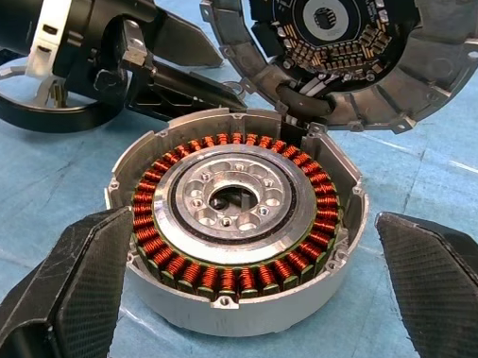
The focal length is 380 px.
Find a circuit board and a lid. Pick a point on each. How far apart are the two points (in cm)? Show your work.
Circuit board: at (332, 15), depth: about 12.2 cm
Lid: at (372, 41), depth: about 12.1 cm
Offset across the image: about 1.5 cm
Depth offset = 12.2 - 12.1 = 0.1 cm
Straight-line distance = sqrt(offset across the image^2 + depth offset^2) = sqrt(1.5^2 + 0.1^2) = 1.5 cm
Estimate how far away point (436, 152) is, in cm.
19.3
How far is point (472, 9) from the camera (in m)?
0.096
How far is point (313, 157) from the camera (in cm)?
16.3
